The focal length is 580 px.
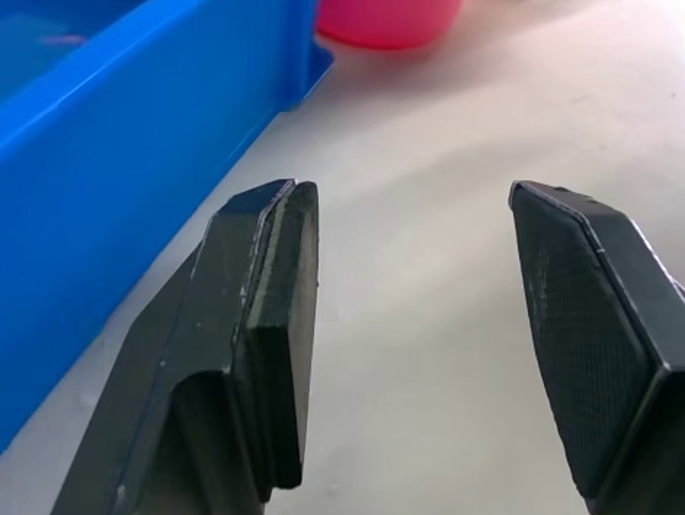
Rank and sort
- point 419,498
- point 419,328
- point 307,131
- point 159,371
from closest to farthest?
1. point 159,371
2. point 419,498
3. point 419,328
4. point 307,131

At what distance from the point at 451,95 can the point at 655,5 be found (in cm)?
21.1

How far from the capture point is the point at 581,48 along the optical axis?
1.014 ft

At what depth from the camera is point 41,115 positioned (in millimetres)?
104

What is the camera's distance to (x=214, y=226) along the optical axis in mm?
71

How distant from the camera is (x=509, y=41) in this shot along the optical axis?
0.302 metres

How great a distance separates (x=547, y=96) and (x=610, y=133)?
0.116ft

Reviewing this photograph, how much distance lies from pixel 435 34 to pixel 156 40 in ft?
0.635

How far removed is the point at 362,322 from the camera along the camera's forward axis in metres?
0.175

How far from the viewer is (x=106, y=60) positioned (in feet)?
0.374

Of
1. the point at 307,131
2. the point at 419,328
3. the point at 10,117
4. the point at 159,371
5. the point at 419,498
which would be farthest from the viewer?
the point at 307,131

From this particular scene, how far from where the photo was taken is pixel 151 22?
12.4cm

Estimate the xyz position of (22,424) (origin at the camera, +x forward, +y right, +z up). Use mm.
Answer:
(150, -81, -42)

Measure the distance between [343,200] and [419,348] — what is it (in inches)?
2.55

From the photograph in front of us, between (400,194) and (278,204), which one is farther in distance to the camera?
(400,194)

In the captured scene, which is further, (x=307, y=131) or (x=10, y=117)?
(x=307, y=131)

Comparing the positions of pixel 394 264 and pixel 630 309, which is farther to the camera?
pixel 394 264

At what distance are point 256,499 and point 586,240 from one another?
0.050 m

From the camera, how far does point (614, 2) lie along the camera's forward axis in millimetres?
353

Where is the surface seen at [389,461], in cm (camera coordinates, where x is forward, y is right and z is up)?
(14.8, 1.2, -5.2)

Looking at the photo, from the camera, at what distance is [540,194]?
0.272 ft

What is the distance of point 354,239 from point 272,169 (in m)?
0.044

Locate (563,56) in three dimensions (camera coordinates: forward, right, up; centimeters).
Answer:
(30.1, 12.2, 11.2)
